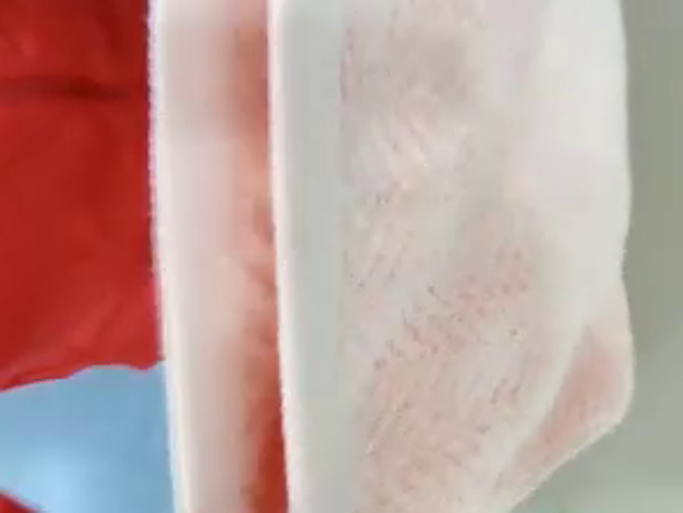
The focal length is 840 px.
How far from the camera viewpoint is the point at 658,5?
19.03 inches

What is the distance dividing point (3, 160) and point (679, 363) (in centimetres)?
43.8

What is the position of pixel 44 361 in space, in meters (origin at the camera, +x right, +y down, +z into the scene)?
(-0.216, 0.073, 0.580)

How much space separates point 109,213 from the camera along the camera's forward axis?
569 millimetres

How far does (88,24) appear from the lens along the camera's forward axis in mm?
537

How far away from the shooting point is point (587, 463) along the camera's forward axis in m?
0.53

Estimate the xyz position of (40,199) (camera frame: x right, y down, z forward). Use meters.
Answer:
(-0.192, -0.038, 0.513)

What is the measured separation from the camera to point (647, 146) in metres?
0.49

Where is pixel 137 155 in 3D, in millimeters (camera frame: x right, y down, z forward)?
(-145, -73, 582)

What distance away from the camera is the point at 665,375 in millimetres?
500

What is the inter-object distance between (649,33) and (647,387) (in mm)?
224

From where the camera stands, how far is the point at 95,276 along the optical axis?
0.57 metres

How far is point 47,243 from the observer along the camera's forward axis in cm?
52.6

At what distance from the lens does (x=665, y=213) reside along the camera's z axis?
0.49m
